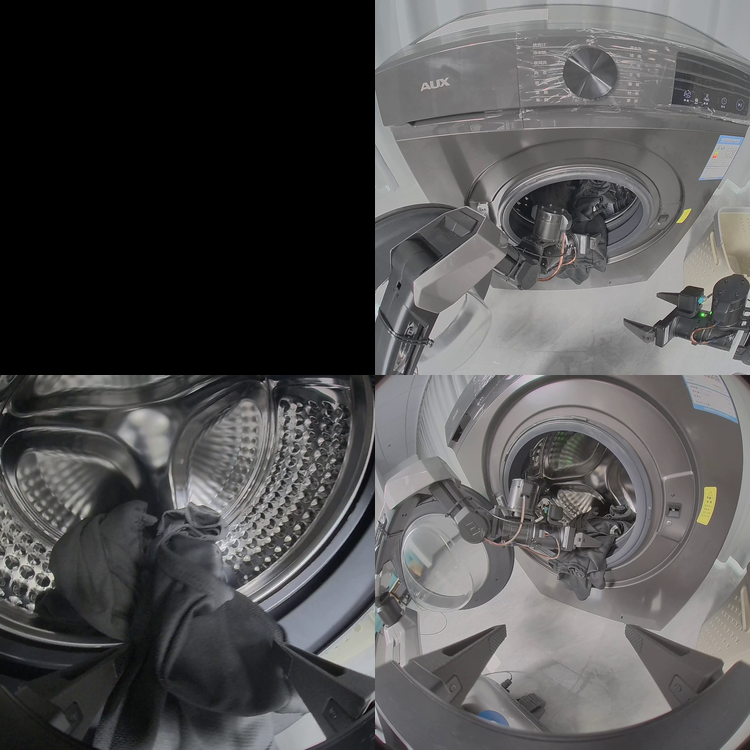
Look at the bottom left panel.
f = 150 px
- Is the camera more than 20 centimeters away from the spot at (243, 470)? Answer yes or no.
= Yes.
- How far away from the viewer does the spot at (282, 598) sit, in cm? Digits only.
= 12.3
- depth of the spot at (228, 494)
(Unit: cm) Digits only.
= 32.6
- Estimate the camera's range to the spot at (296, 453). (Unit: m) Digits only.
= 0.197
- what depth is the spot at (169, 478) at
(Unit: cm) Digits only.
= 21.7
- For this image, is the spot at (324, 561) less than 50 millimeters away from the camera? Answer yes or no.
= No.
